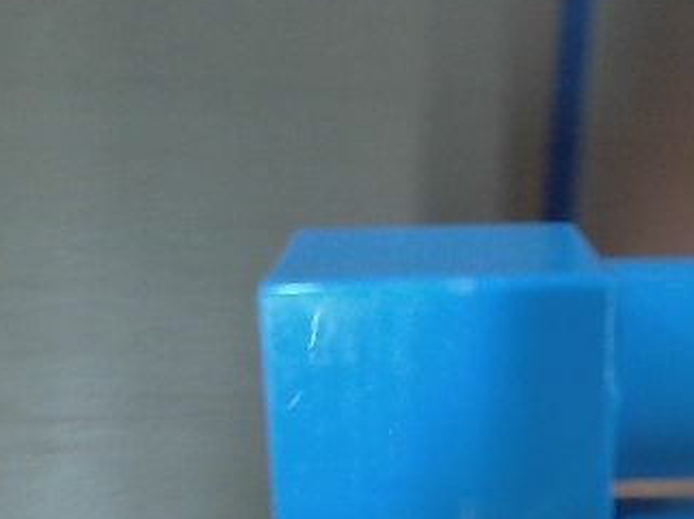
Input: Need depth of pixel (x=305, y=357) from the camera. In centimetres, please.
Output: 10.2cm.
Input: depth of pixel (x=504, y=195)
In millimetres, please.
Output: 299mm.
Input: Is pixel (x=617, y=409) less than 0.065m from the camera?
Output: No.
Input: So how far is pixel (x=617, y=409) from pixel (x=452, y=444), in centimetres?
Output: 1.8cm.
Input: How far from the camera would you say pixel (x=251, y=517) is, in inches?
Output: 12.1in.
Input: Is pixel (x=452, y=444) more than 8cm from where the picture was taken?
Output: Yes.
